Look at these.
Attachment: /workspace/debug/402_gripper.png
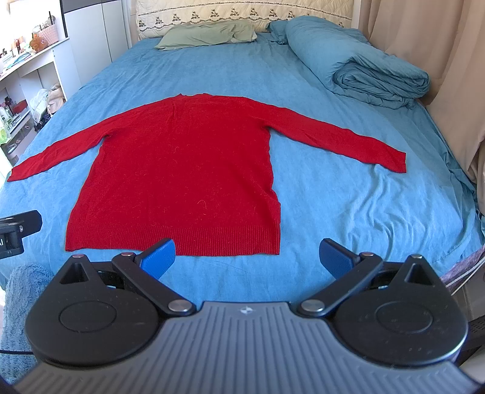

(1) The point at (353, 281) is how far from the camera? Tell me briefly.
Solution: The depth is 6.7 cm.
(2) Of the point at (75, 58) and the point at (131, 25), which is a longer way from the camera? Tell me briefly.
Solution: Probably the point at (131, 25).
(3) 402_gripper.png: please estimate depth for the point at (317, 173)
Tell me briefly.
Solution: It's roughly 33.5 cm from the lens.
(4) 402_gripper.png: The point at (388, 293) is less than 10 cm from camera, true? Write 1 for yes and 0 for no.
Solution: 1
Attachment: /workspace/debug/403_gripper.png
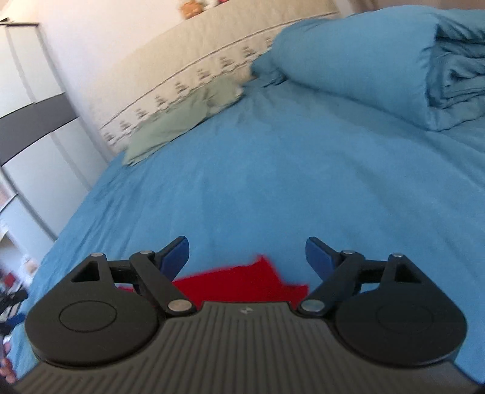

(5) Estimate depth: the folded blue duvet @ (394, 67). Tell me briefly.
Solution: Looks like 27.9 cm.
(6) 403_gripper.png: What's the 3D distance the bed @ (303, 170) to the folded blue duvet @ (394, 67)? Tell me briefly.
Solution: Looks like 24.8 cm.
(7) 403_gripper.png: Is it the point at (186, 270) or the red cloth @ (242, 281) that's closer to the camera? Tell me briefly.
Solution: The red cloth @ (242, 281), it seems.
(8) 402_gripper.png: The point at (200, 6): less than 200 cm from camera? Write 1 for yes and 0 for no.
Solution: 1
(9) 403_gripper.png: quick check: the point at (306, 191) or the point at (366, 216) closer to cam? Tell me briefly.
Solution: It's the point at (366, 216).
